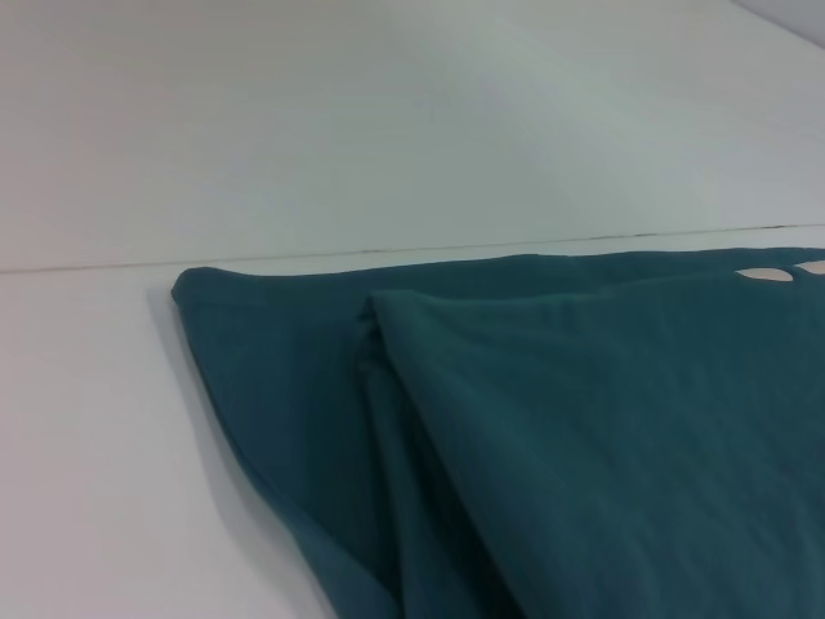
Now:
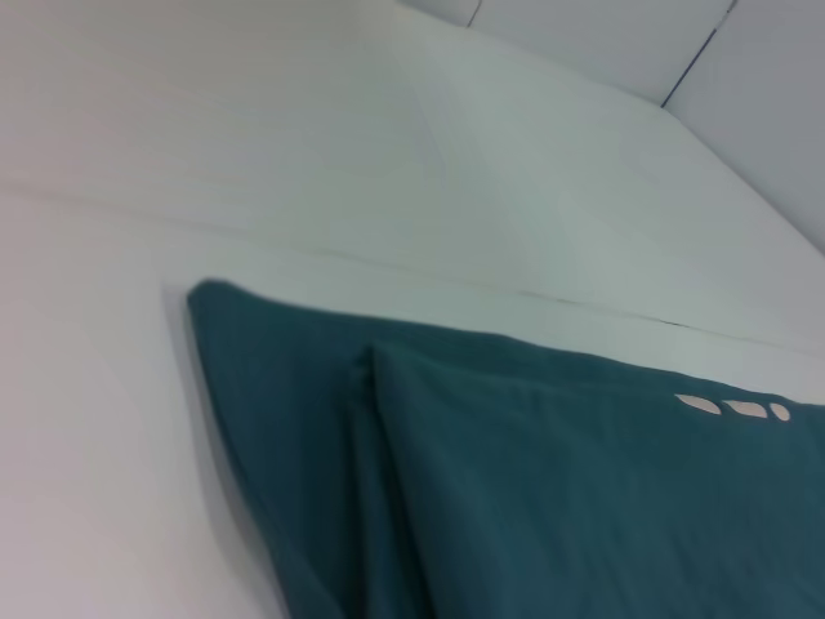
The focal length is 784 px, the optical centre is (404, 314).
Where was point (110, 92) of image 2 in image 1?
[98, 147]
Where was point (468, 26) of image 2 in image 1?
out of view
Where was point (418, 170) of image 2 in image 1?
[448, 137]
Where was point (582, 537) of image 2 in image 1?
[731, 521]
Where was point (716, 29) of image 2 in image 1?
out of view
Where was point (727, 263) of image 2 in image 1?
[823, 142]
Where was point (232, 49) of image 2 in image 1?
[223, 64]
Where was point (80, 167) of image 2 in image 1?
[76, 238]
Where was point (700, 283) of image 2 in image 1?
[798, 172]
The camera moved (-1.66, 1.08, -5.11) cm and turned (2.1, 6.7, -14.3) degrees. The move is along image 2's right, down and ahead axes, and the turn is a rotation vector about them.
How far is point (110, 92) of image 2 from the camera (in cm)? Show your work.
Match in image 1: (98, 147)
Lens distortion: small
Corrected for the turn = (98, 147) rotated by (-2.1, -6.7, 14.3) degrees = (42, 84)
Disparity in x = 42 − 110 = -68 px
Pixels from centre = 42 − 404 = -362 px
Depth = (focal length × move right − pixels from centre × move ahead) / disparity = (784 × (-1.66) − (-362) × (-5.11)) / (-68) = (-1301.44 − 1849.82) / (-68) = -3151.26 / (-68) = 46.3 cm
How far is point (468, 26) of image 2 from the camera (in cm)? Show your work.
Match in image 1: out of view, so can't triangulate
Depth by eye ≈ 100.8 cm
